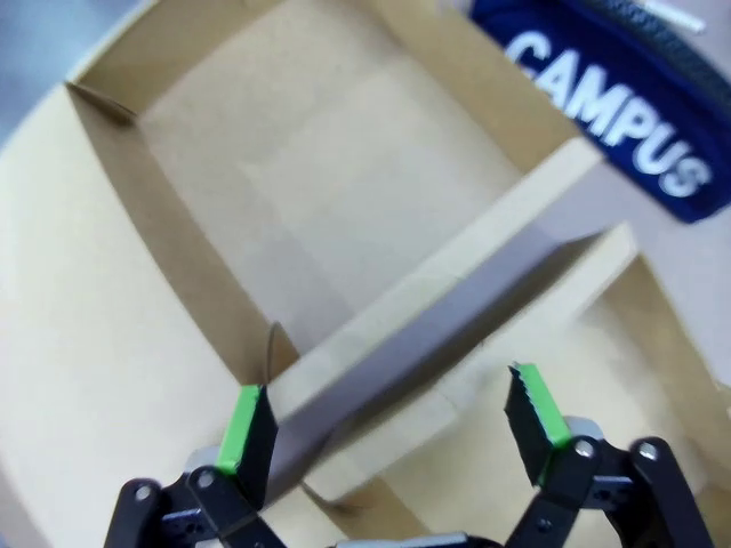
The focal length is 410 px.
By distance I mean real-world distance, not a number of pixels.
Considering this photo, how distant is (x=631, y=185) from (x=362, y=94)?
0.643ft

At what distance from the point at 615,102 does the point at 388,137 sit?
153mm

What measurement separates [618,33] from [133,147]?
31.7 centimetres

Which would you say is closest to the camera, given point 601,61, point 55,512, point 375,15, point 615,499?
point 615,499

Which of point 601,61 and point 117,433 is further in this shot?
point 601,61

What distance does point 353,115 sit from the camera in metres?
0.26

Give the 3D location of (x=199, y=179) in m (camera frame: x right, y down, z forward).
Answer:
(-0.114, -0.069, 0.265)

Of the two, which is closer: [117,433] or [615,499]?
[615,499]

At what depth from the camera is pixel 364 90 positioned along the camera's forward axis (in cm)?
25.8

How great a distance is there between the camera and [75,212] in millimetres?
176

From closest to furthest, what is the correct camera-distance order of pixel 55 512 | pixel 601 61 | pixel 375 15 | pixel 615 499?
1. pixel 615 499
2. pixel 55 512
3. pixel 601 61
4. pixel 375 15

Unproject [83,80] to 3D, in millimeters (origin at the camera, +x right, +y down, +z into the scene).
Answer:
(-183, -130, 202)

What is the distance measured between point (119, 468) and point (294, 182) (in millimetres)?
197

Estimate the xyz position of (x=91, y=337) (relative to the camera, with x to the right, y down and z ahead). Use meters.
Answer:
(-0.131, 0.028, 0.168)

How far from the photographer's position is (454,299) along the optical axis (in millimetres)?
249

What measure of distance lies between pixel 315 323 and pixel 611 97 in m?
0.24

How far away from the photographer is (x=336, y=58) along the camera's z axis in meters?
0.26

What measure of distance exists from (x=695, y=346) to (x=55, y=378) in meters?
0.32

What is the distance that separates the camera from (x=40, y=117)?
0.603ft

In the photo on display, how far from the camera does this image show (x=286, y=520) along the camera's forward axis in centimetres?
16.6

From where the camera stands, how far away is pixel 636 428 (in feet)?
0.76

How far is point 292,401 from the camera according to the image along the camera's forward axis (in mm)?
165

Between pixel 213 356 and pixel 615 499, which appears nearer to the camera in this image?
pixel 615 499
